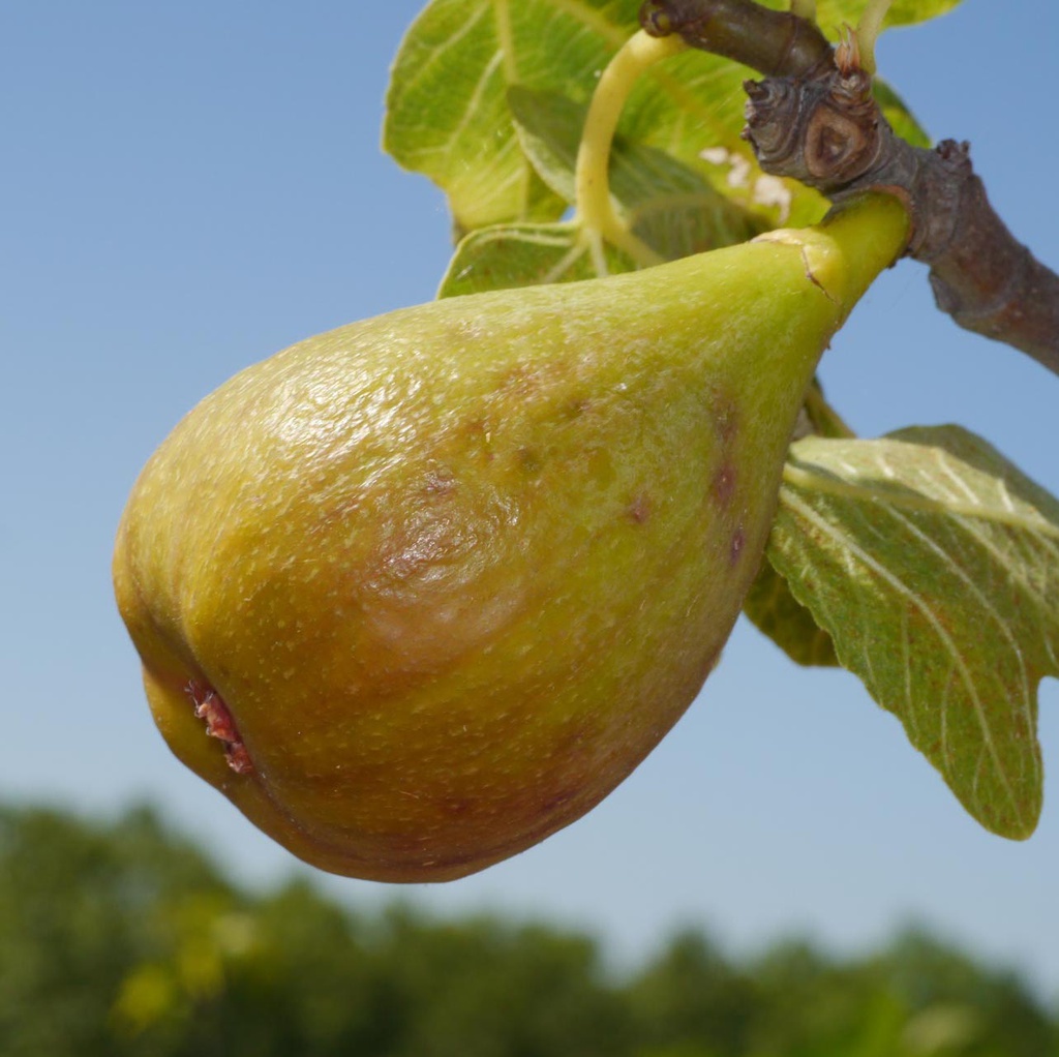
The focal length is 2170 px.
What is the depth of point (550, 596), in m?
0.170
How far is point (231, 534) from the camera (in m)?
0.175
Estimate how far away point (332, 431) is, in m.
0.173
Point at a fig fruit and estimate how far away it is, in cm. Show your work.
Location: (474, 546)
Opposite edges: (182, 758), (902, 234)
Span in the image = √((902 - 182)² + (758 - 234)²) = 890 px
Real span ≈ 7.2 cm
Depth = focal length · real span / span in the image = 2170 · 7.2 / 890 = 17.6 cm
